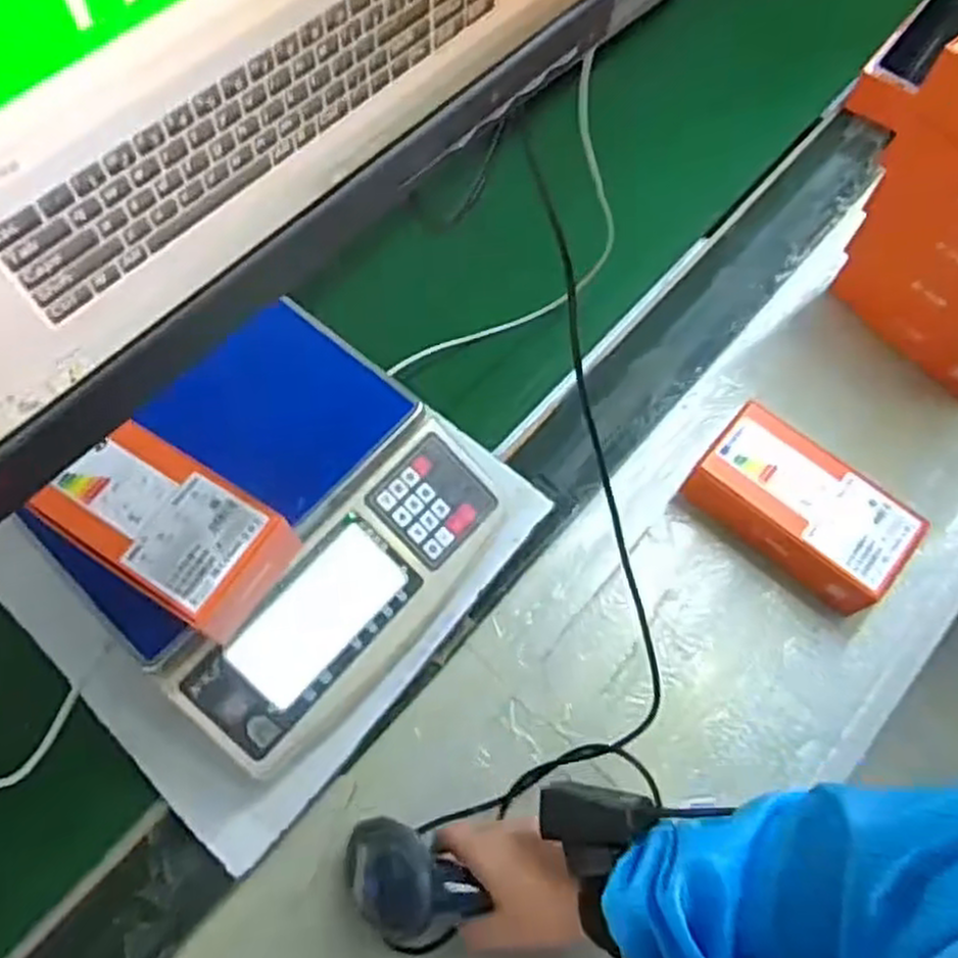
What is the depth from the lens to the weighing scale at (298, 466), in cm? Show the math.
Edge pixels: (135, 656), (422, 405)
Real span across the line of sight ≈ 31.9 cm
Span in pixels = √((422 - 135)² + (656 - 405)²) = 381 px
Focal length ≈ 780 px
Depth = focal length · real span / span in pixels = 780 · 31.9 / 381 = 65.3 cm
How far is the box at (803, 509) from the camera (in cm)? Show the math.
Edge pixels: (707, 448), (894, 583)
Real span across the line of sight ≈ 20.6 cm
Span in pixels = √((894 - 707)² + (583 - 448)²) = 231 px
Depth = focal length · real span / span in pixels = 780 · 20.6 / 231 = 69.6 cm
